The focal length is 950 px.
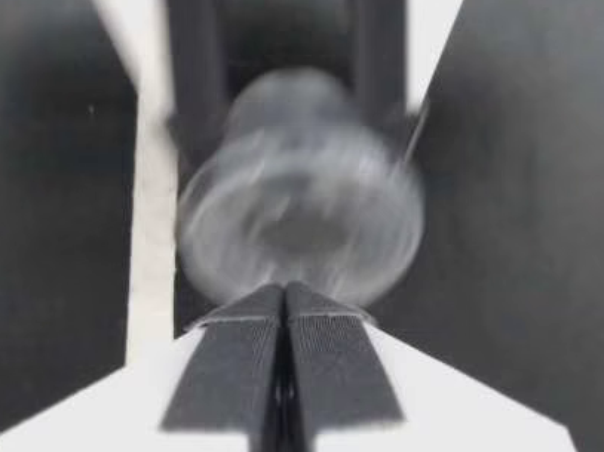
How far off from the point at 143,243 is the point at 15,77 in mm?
49

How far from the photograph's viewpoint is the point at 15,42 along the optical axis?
213 millimetres

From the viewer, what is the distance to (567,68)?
219 mm

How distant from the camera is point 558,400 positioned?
0.189 m

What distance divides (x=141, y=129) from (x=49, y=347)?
5.1cm

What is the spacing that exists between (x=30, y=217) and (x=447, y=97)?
95 millimetres

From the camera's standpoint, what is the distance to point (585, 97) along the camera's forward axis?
8.51 inches

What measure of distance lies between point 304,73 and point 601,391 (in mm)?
94

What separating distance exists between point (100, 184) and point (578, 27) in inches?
4.56

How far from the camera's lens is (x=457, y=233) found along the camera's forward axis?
0.661 ft

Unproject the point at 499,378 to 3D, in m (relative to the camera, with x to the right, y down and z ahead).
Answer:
(0.040, 0.031, 0.190)

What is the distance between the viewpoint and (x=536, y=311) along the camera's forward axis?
19.6cm

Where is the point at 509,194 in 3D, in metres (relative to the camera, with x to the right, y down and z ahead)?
(0.045, -0.007, 0.206)

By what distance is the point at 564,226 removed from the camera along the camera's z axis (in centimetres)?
20.4

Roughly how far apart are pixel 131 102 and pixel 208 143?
0.053 m

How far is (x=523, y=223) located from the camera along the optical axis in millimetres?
203

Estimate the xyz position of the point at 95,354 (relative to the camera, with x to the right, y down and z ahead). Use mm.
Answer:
(-41, 26, 187)

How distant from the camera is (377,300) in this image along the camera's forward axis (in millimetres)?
195
